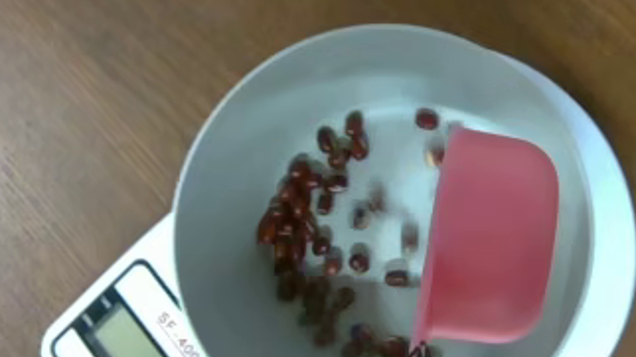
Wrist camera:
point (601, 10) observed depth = 25 cm
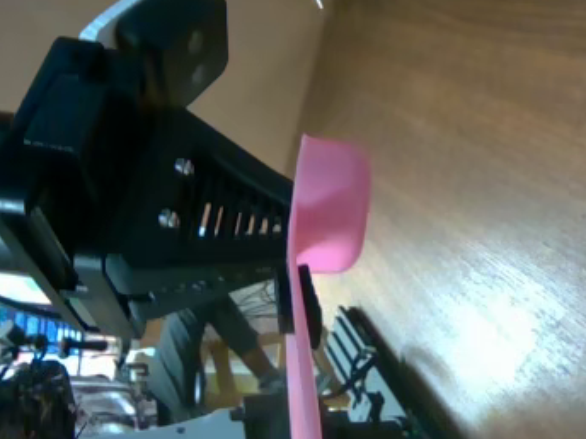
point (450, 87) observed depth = 51 cm
